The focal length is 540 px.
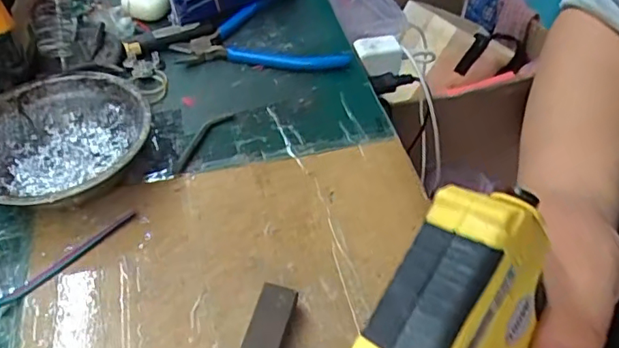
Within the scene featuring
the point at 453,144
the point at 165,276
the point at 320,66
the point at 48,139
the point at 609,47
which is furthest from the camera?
the point at 453,144

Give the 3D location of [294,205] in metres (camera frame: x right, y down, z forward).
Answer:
(-0.010, 0.021, 0.358)

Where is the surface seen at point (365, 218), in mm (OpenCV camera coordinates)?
(36, 29, 353)

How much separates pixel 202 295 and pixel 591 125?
0.243 metres

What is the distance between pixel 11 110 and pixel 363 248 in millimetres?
271

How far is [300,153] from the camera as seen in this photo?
39.2cm

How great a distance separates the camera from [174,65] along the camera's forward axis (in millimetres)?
459

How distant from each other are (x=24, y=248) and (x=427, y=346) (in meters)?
0.279

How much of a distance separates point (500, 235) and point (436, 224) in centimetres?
1.9

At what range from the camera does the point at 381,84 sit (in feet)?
1.834

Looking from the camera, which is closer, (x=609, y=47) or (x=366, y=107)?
(x=609, y=47)

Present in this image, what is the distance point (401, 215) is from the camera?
1.159 feet

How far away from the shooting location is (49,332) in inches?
11.51

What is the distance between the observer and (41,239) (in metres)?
0.336

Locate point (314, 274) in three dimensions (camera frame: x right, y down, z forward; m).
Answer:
(0.003, 0.061, 0.323)

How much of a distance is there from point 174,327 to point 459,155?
0.782m

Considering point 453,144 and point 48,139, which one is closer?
point 48,139

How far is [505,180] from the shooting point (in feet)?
3.478

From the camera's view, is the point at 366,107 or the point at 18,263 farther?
the point at 366,107

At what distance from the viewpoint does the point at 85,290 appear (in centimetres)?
31.0

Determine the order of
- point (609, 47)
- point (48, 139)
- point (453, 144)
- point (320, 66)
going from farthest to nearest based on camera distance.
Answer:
point (453, 144)
point (320, 66)
point (48, 139)
point (609, 47)

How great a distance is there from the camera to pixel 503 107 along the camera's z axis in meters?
0.972

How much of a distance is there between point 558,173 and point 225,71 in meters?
0.273
